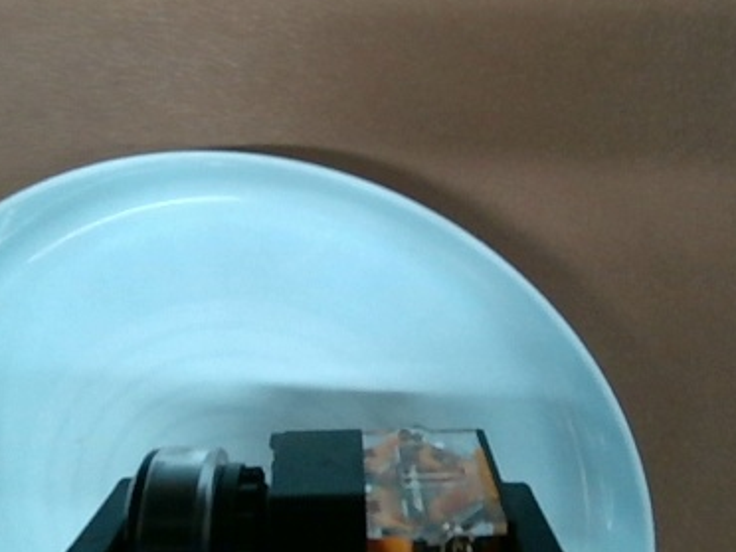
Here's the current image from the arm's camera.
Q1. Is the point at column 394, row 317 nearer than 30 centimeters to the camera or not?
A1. Yes.

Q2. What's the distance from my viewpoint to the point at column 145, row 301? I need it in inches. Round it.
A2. Approximately 7 inches.

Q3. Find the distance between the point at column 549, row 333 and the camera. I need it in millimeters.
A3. Approximately 149 millimeters.

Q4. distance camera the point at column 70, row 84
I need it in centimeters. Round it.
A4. Approximately 16 centimeters.

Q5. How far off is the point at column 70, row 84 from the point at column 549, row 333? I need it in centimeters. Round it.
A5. Approximately 11 centimeters.

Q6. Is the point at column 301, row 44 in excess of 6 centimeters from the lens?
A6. Yes.

